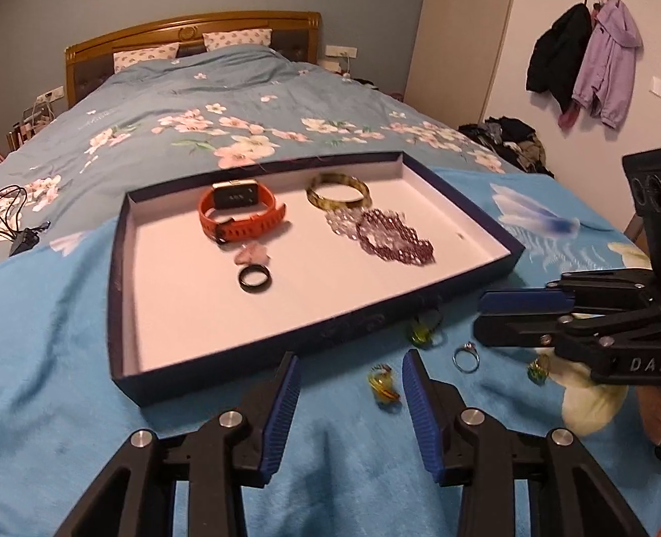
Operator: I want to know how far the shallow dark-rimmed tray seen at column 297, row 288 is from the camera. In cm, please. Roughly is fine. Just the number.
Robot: 21
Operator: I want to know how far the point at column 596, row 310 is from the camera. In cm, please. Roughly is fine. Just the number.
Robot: 14
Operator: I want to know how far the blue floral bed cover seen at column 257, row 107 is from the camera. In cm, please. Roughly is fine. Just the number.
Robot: 85
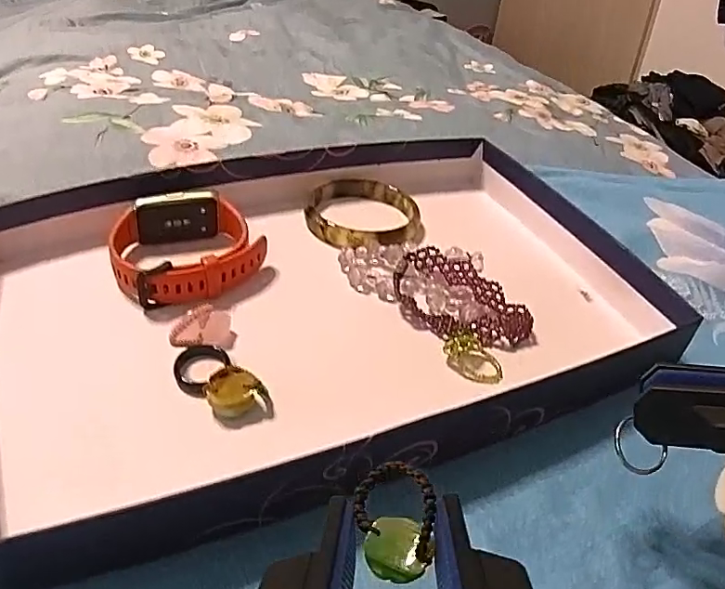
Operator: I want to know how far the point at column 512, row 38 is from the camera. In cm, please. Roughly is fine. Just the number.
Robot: 242
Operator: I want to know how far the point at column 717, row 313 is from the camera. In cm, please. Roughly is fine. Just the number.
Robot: 29
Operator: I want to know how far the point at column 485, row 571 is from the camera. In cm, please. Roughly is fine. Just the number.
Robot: 9
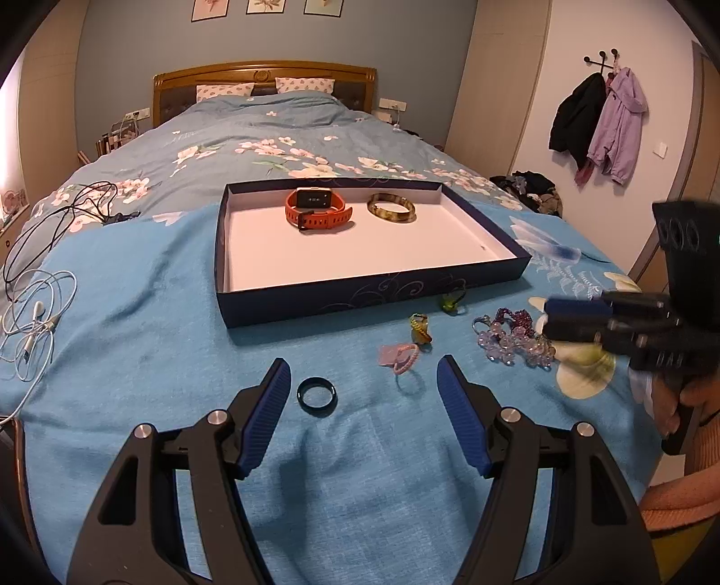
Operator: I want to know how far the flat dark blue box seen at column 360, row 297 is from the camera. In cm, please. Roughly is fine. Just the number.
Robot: 20
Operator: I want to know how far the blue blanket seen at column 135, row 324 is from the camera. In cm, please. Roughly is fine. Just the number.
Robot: 15
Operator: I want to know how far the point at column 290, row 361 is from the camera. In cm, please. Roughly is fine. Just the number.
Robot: 16
